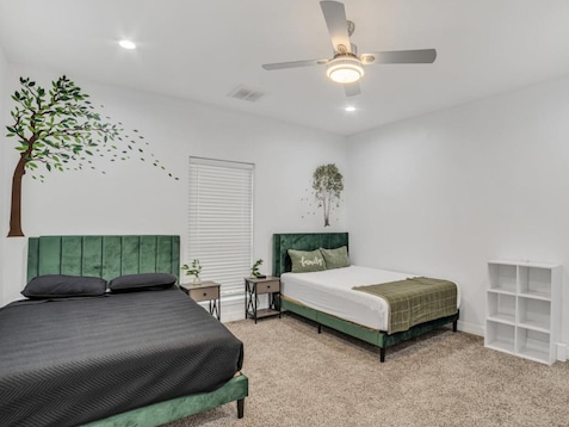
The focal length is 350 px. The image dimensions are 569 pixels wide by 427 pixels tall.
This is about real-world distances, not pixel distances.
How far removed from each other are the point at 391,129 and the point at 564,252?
9.22ft

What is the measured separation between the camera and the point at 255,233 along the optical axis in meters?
5.08

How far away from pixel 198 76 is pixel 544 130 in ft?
12.3

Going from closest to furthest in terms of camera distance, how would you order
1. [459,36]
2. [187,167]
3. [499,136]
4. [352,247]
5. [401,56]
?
1. [401,56]
2. [459,36]
3. [499,136]
4. [187,167]
5. [352,247]

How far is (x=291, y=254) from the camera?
16.5ft

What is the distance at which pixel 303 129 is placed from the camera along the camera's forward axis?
5.54 m

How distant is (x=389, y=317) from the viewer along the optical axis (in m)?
3.29

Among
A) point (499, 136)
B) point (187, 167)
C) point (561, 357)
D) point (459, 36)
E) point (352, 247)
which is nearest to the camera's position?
point (459, 36)

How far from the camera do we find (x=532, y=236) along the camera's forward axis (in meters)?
3.54

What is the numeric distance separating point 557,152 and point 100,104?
16.3 ft

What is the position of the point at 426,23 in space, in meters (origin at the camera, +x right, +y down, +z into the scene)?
(1.10, -1.47, 2.57)

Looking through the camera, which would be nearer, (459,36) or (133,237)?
(459,36)

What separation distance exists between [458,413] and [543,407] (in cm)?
67

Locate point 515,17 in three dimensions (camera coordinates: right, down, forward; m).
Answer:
(1.72, -1.46, 2.41)

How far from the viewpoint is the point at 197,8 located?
259 cm

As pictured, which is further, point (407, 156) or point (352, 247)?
point (352, 247)

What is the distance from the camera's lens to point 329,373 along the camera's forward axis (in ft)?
10.2

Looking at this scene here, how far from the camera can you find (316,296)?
4.19 metres

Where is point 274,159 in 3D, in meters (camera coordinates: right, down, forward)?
(-0.12, -0.82, 5.27)

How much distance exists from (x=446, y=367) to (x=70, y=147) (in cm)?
446

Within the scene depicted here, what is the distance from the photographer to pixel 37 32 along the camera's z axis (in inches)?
121

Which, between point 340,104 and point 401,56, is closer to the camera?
point 401,56

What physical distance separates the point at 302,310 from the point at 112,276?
2226mm
